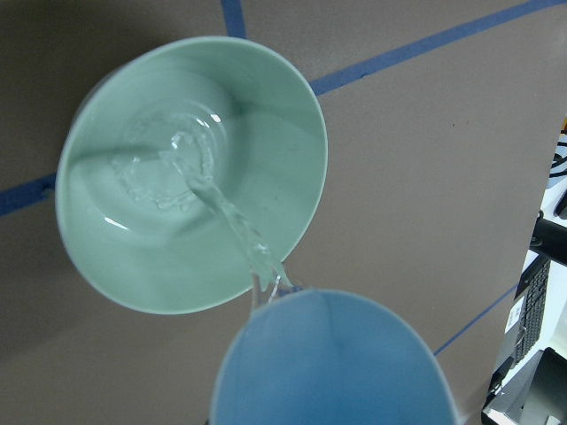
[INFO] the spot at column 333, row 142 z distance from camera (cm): 25.7
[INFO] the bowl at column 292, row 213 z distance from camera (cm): 21.2
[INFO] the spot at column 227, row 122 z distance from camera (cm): 20.1
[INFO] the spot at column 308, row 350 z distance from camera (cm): 16.1
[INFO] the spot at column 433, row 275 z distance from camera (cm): 42.4
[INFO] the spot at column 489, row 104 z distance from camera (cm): 34.9
